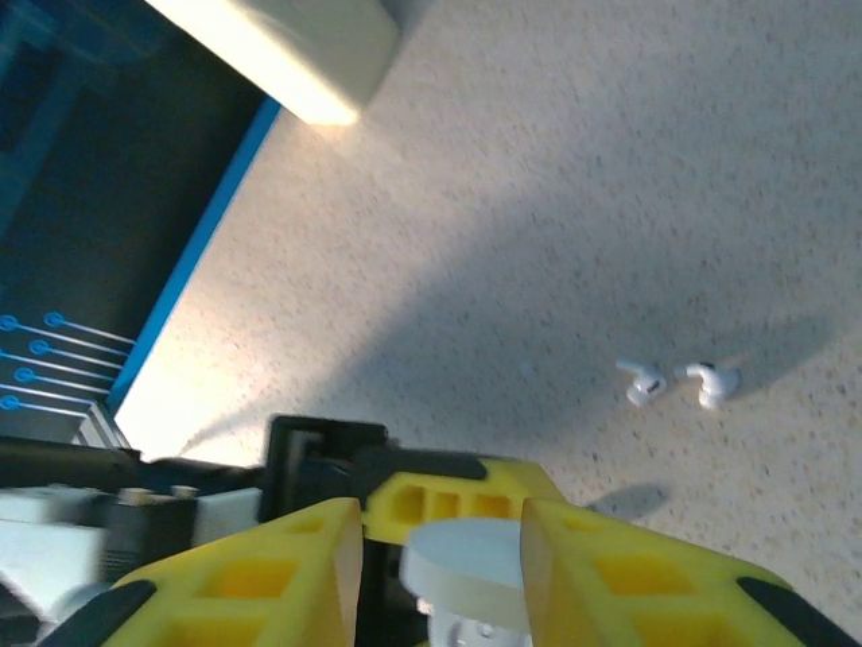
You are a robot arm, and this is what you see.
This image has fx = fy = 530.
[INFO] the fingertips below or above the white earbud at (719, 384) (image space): below
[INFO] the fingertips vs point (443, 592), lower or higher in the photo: higher
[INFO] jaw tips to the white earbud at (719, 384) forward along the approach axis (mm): 161
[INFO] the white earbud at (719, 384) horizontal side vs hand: right
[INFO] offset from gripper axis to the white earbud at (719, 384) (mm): right 145, then down 72
